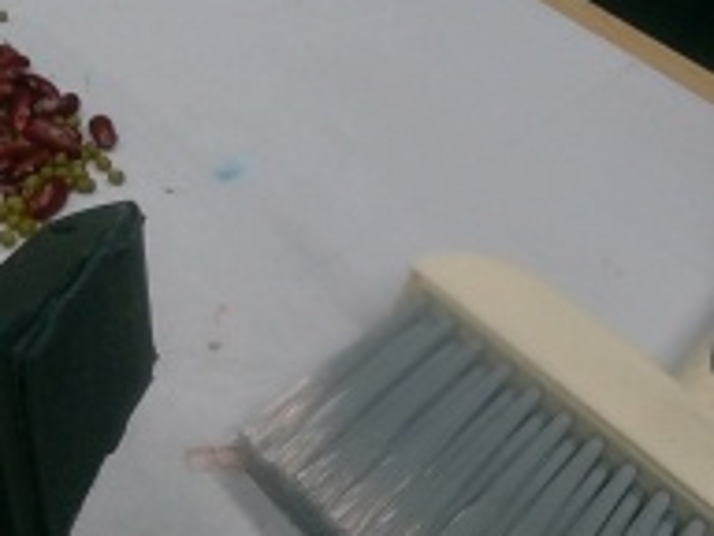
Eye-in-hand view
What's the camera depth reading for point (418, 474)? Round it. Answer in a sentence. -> The picture puts point (418, 474) at a depth of 0.19 m.
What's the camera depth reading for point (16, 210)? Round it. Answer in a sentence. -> The picture puts point (16, 210) at a depth of 0.22 m.
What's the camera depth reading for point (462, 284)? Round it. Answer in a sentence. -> The picture puts point (462, 284) at a depth of 0.22 m.
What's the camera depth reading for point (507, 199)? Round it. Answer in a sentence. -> The picture puts point (507, 199) at a depth of 0.30 m.
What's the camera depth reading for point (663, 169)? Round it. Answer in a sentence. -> The picture puts point (663, 169) at a depth of 0.35 m.
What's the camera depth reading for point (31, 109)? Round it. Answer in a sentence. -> The picture puts point (31, 109) at a depth of 0.25 m.
